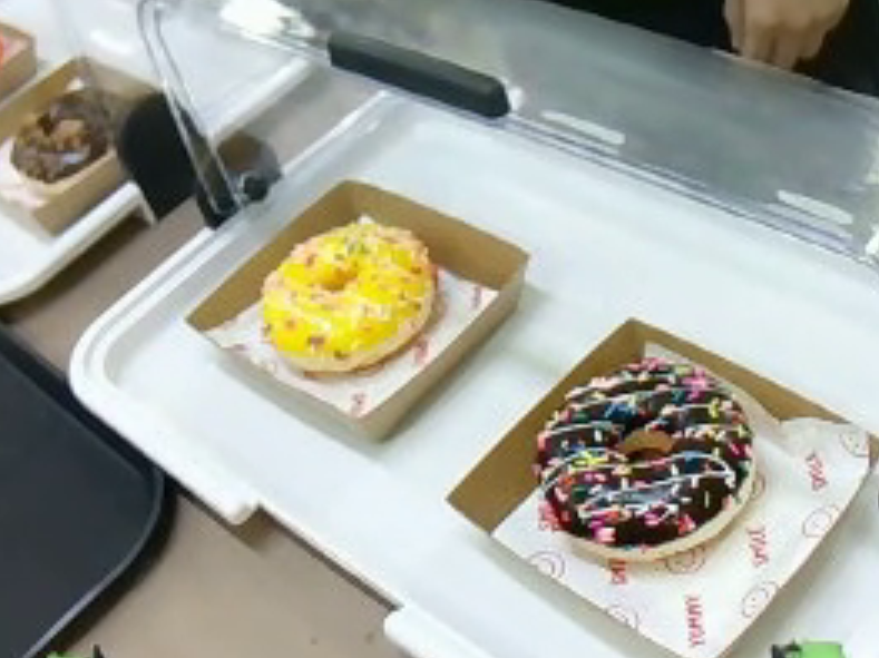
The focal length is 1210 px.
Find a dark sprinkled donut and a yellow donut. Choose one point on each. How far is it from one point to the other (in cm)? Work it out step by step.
Dark sprinkled donut: pixel (646, 452), depth ~ 50.3 cm
Yellow donut: pixel (352, 295), depth ~ 61.1 cm
Gap across the image ~ 15.3 cm
Depth gap = 61.1 - 50.3 = 10.8 cm
Total distance = sqrt(gap across the image**2 + depth gap**2) = sqrt(15.3**2 + 10.8**2) = 18.7 cm
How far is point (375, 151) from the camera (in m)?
0.749
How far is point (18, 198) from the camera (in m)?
0.771
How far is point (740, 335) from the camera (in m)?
0.588
